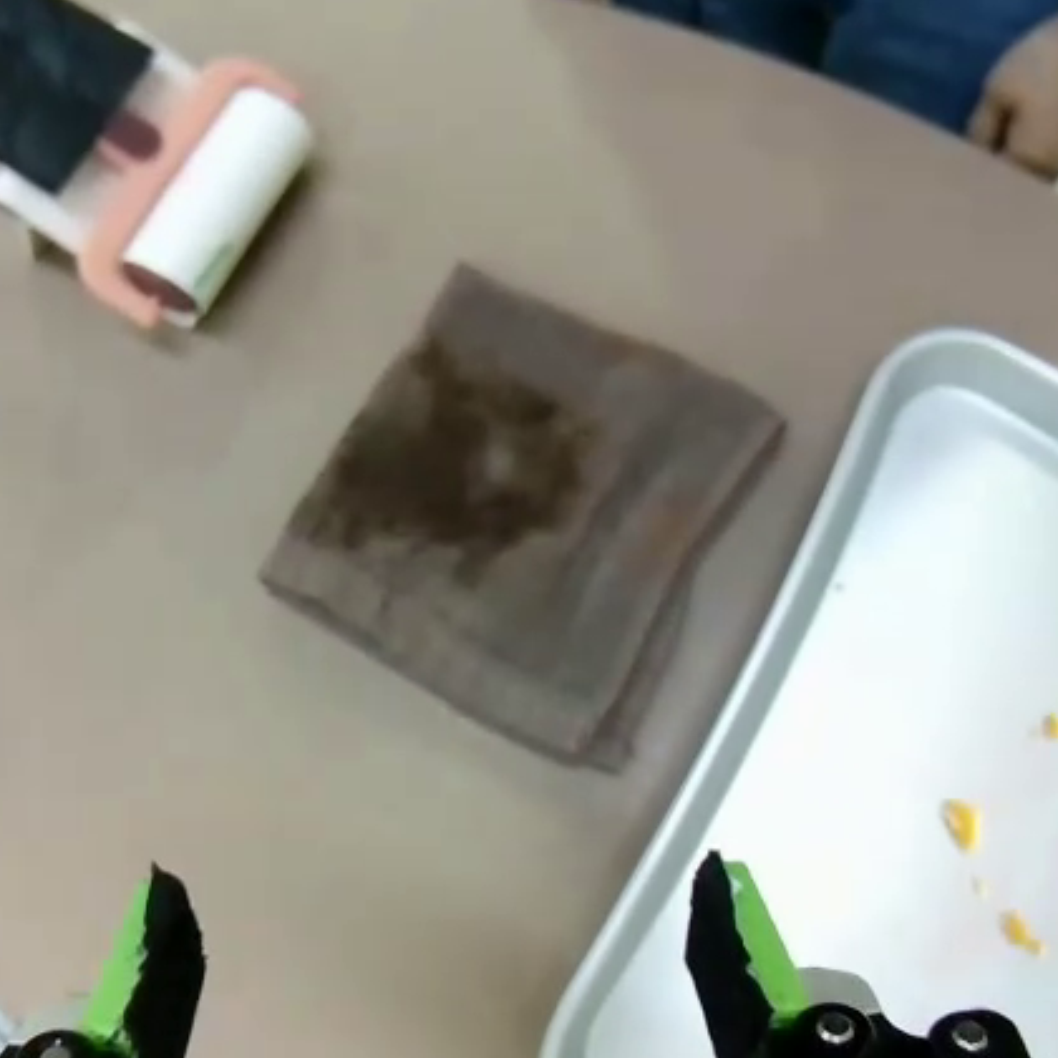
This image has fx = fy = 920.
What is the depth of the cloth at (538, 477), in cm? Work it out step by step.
Real span: about 16.0 cm
Endpoints: (433, 688), (611, 332)
Apparent span = sqrt((611 - 433)^2 + (688 - 332)^2) = 398 px
Depth = focal length * real span / apparent span = 920 * 16.0 / 398 = 37.0 cm
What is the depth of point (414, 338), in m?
0.379
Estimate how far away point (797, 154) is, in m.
0.366
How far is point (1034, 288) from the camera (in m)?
0.328
